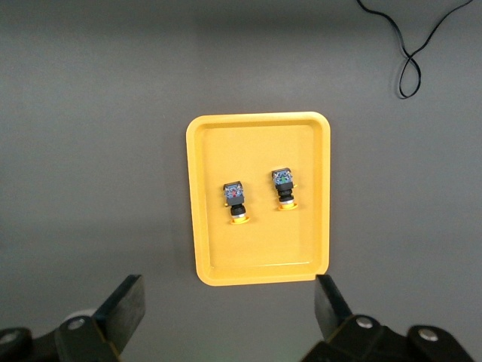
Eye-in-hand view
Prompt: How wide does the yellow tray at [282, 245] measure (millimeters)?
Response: approximately 261 millimeters

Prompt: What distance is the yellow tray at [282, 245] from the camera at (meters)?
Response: approximately 0.60 meters

